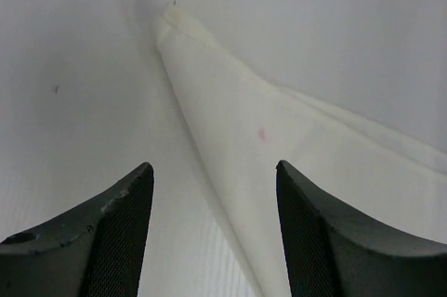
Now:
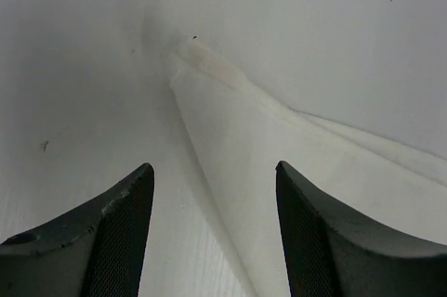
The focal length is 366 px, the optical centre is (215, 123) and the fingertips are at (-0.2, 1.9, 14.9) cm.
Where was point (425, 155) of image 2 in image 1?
[392, 132]
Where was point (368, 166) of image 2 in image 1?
[338, 137]
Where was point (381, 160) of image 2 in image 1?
[351, 132]
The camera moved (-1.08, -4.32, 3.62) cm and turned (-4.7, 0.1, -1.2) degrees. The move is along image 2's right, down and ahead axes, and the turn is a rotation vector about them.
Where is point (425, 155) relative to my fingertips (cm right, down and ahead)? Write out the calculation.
Same point in image 1: (392, 132)
Lens distortion: small
Corrected for the turn = (392, 132) rotated by (4.7, -0.1, 1.2) degrees = (391, 106)
Disparity in y = 106 - 155 = -49 px
Pixels from centre = 106 - 123 = -17 px
Depth = (focal length * move down - pixels from centre * move ahead) / disparity = (366 * (-4.32) - (-17) * 3.62) / (-49) = (-1581.12 - (-61.54)) / (-49) = -1519.58 / (-49) = 31.0 cm
Right of the camera ≈ 18.0 cm
Down from the camera ≈ 2.8 cm
Offset = (right, down, depth) - fingertips = (18.0, 2.8, 31.0) - (-0.2, 1.9, 14.9) = (18.2, 0.9, 16.1) cm
Between the fingers? no
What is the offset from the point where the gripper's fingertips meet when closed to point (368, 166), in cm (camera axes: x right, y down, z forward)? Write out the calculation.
Same point in image 1: (338, 137)
Lens distortion: small
Corrected for the turn = (338, 137) rotated by (4.7, -0.1, 1.2) degrees = (337, 110)
Disparity in y = 110 - 166 = -56 px
Pixels from centre = 110 - 123 = -13 px
Depth = (focal length * move down - pixels from centre * move ahead) / disparity = (366 * (-4.32) - (-13) * 3.62) / (-56) = (-1581.12 - (-47.06)) / (-56) = -1534.06 / (-56) = 27.4 cm
Right of the camera = (x - centre x) * depth / focal length = (368 - 215) * 27.4 / 366 = 11.5 cm
Down from the camera = (y - centre y) * depth / focal length = (166 - 123) * 27.4 / 366 = 3.2 cm
Offset = (right, down, depth) - fingertips = (11.5, 3.2, 27.4) - (-0.2, 1.9, 14.9) = (11.7, 1.3, 12.5) cm
Between the fingers? no
